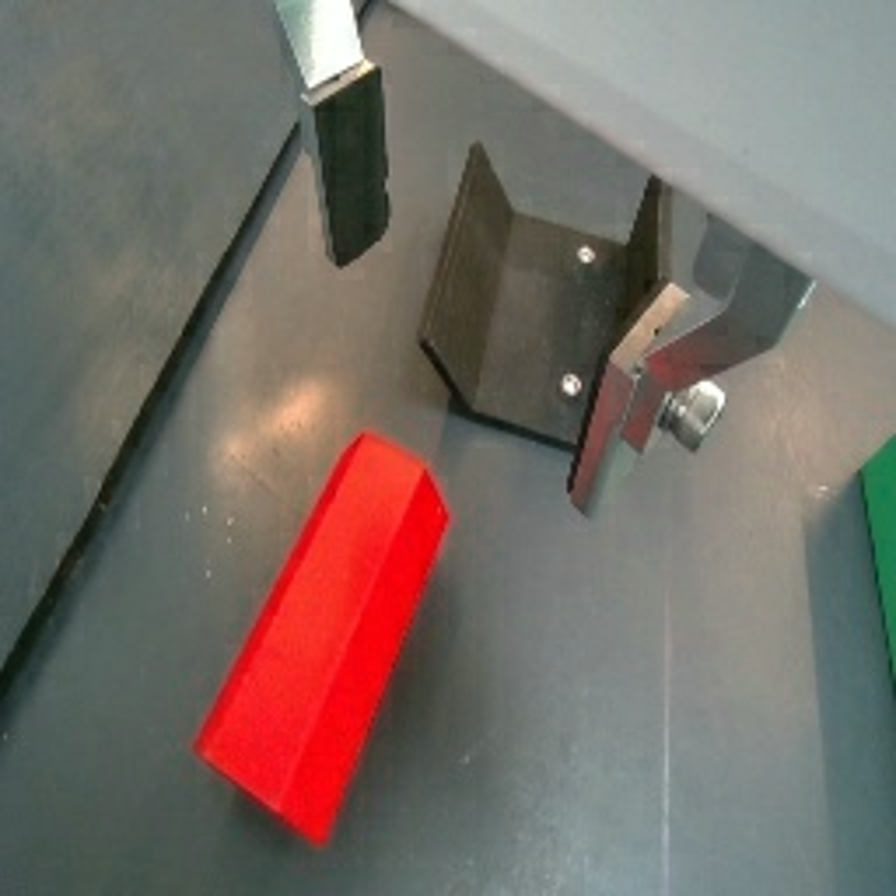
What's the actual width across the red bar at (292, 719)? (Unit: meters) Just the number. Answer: 0.046
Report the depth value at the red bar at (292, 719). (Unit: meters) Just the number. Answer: 0.166
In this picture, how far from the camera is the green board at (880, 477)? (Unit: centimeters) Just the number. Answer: 26.2
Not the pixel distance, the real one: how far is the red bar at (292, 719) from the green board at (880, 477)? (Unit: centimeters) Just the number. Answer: 28.0
